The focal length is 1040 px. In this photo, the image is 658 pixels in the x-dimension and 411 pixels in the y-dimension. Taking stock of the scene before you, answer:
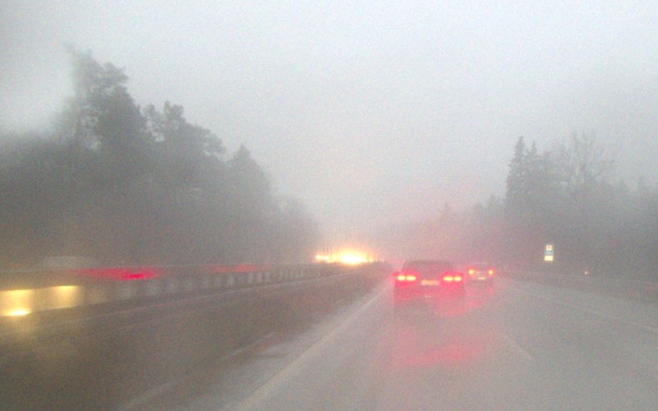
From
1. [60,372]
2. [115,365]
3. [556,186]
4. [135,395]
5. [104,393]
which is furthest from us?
[556,186]

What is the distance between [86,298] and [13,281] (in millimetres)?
2753

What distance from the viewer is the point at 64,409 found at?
27.9 feet

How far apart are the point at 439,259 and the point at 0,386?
18283mm

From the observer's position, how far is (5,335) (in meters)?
10.4

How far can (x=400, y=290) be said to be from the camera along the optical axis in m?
25.5

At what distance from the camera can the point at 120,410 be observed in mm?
9195

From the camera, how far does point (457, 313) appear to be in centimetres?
2543

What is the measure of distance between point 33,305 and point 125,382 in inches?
49.5

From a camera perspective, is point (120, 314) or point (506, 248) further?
point (506, 248)

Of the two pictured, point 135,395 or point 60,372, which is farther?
point 135,395

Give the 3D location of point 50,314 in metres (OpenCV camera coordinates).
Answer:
(-2.94, 1.12, 11.47)

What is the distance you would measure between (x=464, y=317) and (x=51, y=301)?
15.3 m

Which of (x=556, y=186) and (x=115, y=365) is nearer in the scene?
(x=115, y=365)

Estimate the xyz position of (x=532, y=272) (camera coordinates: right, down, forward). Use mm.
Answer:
(15574, 4854, 78408)

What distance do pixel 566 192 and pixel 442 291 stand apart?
5474cm

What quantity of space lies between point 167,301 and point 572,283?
6444 cm

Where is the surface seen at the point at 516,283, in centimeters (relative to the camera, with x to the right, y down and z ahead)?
(1431, 566, 7840)

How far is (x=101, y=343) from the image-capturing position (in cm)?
1214

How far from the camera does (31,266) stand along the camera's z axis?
1114cm

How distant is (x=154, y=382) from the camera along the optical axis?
463 inches

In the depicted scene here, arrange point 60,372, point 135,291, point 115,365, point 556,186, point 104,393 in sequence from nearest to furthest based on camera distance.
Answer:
1. point 104,393
2. point 60,372
3. point 115,365
4. point 135,291
5. point 556,186

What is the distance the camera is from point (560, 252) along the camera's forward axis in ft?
256
